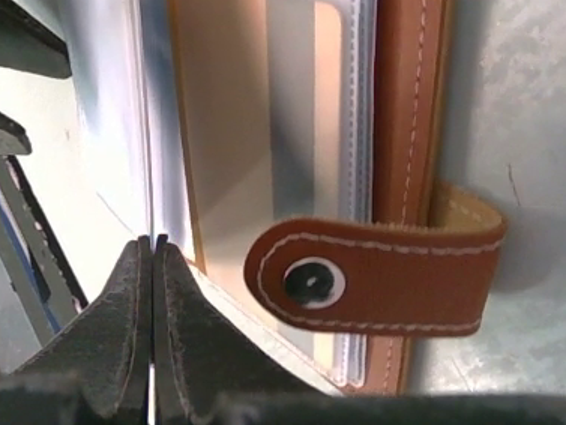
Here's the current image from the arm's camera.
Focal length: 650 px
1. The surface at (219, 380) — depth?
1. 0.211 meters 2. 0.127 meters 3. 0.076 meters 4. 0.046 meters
3
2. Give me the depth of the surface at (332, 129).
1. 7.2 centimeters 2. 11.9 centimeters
2
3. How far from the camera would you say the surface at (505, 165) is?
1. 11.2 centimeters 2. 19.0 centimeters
1
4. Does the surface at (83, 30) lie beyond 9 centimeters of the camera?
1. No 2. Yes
2
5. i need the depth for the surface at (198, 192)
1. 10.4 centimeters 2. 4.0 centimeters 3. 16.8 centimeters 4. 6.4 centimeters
3
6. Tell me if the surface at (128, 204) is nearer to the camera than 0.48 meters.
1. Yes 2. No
1
